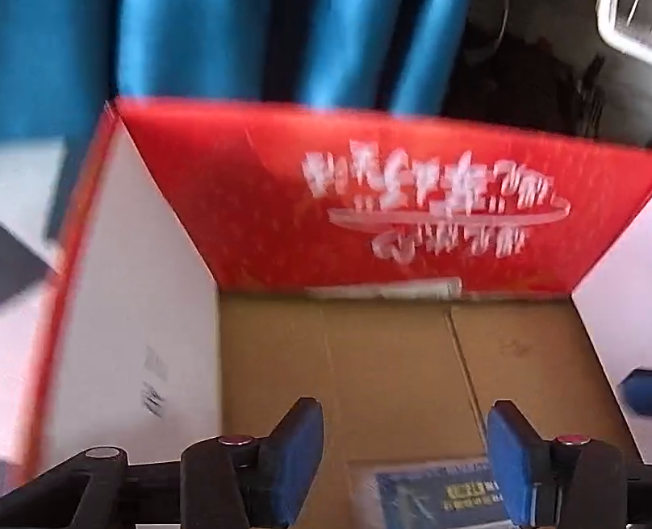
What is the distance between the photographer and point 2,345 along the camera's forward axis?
0.306m

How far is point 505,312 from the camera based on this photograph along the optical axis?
14.37 inches

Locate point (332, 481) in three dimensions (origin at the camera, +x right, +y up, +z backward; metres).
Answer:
(0.001, -0.102, -0.274)

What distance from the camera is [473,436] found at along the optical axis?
0.302 m

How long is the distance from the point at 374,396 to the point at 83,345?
0.170 meters

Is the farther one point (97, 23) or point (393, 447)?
point (97, 23)

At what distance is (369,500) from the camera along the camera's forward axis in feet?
0.801

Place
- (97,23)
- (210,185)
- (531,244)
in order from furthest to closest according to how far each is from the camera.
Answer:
1. (97,23)
2. (531,244)
3. (210,185)

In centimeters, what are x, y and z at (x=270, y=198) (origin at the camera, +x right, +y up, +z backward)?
(-2.8, 3.2, -29.8)

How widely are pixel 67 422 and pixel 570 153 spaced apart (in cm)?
26.5

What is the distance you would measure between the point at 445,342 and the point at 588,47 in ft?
2.630

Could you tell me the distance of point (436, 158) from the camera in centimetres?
29.2

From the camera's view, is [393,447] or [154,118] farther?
[393,447]

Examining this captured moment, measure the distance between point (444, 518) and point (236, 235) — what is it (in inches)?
6.79

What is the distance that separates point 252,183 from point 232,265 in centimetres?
5.4

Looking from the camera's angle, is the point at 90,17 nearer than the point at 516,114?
Yes

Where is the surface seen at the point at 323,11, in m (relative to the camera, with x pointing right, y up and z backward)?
(-0.005, 0.187, -0.420)

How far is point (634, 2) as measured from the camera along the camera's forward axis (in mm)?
548

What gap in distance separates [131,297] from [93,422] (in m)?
0.065

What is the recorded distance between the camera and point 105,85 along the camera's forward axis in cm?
41.9

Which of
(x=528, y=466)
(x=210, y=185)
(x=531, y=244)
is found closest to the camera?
(x=528, y=466)

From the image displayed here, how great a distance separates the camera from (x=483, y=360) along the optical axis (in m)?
0.338

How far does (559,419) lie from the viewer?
31.3cm
